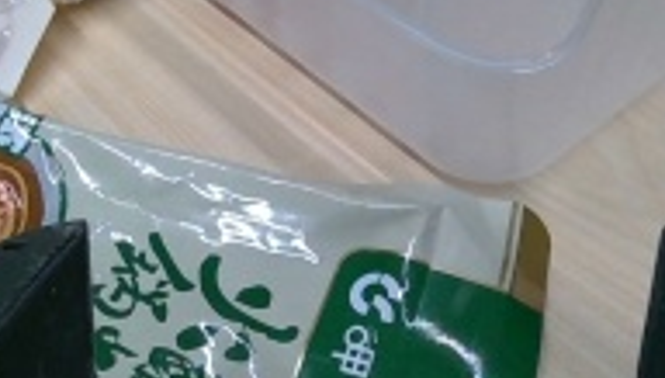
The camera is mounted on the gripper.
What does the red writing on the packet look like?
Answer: The large writing is green, not red.
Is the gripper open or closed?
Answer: Open
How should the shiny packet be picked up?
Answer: Gently pinch it by an edge.
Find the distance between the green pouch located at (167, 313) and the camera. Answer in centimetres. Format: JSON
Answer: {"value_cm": 17.1}
